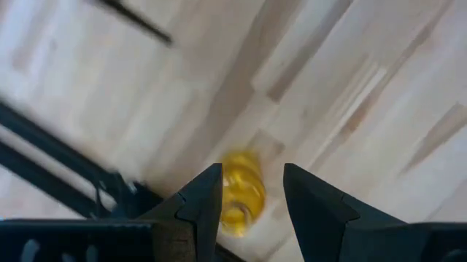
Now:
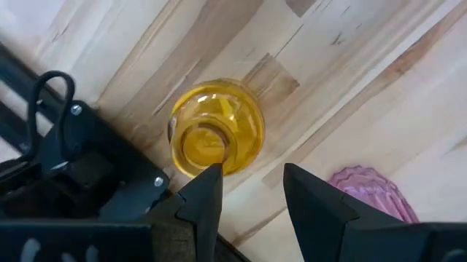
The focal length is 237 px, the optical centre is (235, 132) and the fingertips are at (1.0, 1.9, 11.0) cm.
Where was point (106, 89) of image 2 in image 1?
[148, 167]
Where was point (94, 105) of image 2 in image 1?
[141, 180]
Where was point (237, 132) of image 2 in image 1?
[250, 198]
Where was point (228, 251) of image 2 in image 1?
out of view
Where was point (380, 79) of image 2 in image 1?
[340, 135]
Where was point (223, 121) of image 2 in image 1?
[240, 199]
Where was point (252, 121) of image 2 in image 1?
[258, 189]
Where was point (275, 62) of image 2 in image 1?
[266, 133]
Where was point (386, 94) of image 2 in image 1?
[345, 145]
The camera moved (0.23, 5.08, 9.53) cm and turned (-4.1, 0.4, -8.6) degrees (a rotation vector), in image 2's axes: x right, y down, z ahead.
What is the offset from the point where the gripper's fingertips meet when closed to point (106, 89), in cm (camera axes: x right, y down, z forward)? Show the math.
In image 1: (148, 167)
Lens distortion: small
Corrected for the turn = (148, 167) rotated by (4.1, -0.4, 8.6) degrees = (144, 137)
Shift in y = 137 − 89 = 48 px
Pixels from centre = 137 − 132 = 5 px
Depth = (focal length × move down − pixels from centre × move ahead) ÷ shift = (237 × 5.08 − 5 × 9.53) ÷ 48 = (1203.96 − 47.65) ÷ 48 = 1156.31 ÷ 48 = 24.1 cm
Right of the camera ≈ -13.3 cm
Down from the camera ≈ -4.5 cm
From the fingertips = (right, down, depth) − fingertips = (-13.3, -4.5, 24.1) − (1.0, 1.9, 11.0) = (-14.3, -6.4, 13.1) cm
Between the fingers? no
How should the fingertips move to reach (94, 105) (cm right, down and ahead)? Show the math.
In image 1: (141, 180)
Lens distortion: small
Corrected for the turn = (141, 180) rotated by (4.1, -0.4, 8.6) degrees = (135, 148)
Shift in y = 148 − 105 = 43 px
Pixels from centre = 148 − 132 = 16 px
Depth = (focal length × move down − pixels from centre × move ahead) ÷ shift = (237 × 5.08 − 16 × 9.53) ÷ 43 = (1203.96 − 152.48) ÷ 43 = 1051.48 ÷ 43 = 24.5 cm
Right of the camera = (x − centre x) × depth ÷ focal length = (94 − 235) × 24.5 ÷ 237 = -14.6 cm
Down from the camera = (y − centre y) × depth ÷ focal length = (105 − 132) × 24.5 ÷ 237 = -2.8 cm
From the fingertips = (right, down, depth) − fingertips = (-14.6, -2.8, 24.5) − (1.0, 1.9, 11.0) = (-15.6, -4.7, 13.5) cm
Between the fingers? no
